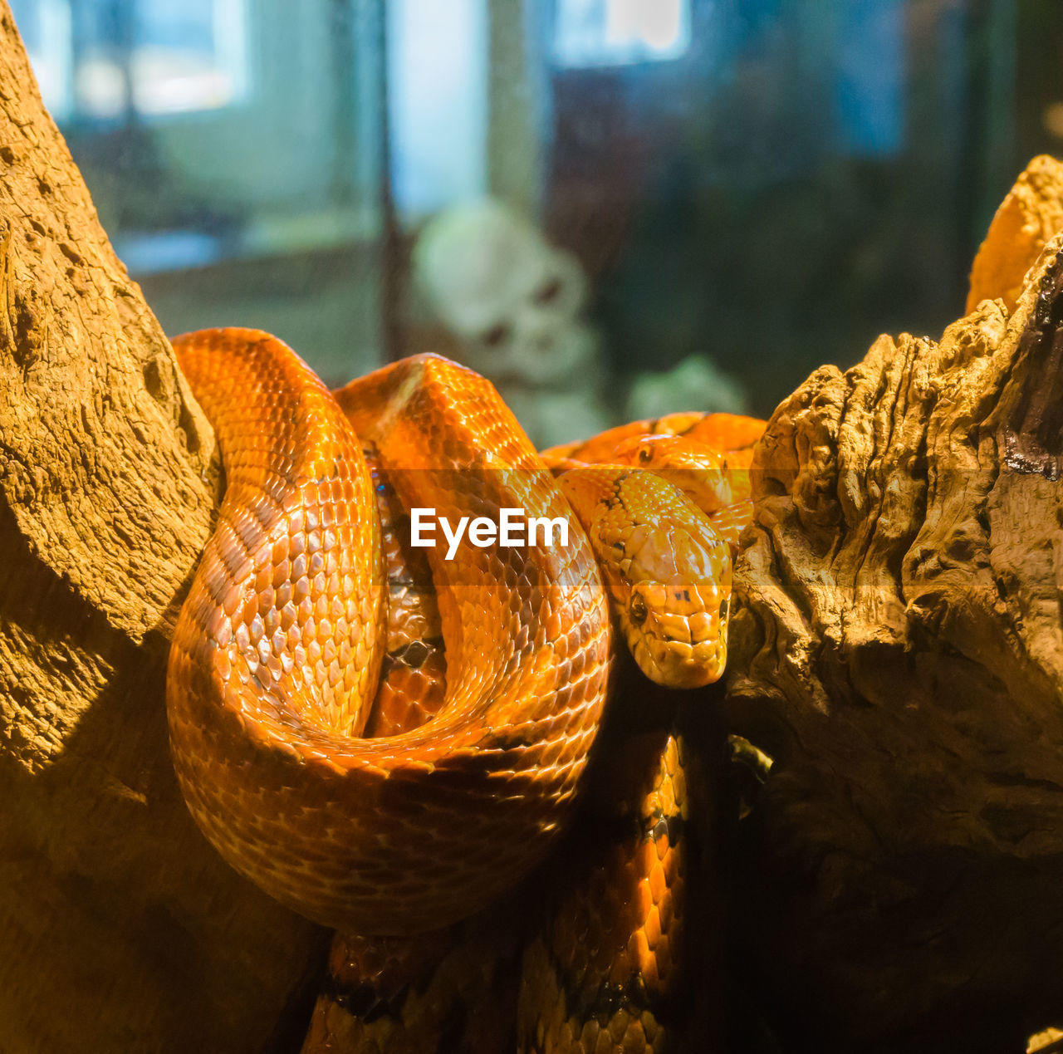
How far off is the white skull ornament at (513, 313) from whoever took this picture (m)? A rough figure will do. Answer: 0.51 m.
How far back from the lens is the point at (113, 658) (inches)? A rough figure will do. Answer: 9 in.
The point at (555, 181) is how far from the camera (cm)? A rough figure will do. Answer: 49 cm.
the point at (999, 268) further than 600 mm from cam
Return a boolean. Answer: False
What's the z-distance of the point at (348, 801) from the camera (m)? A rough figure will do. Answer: 0.21 m.
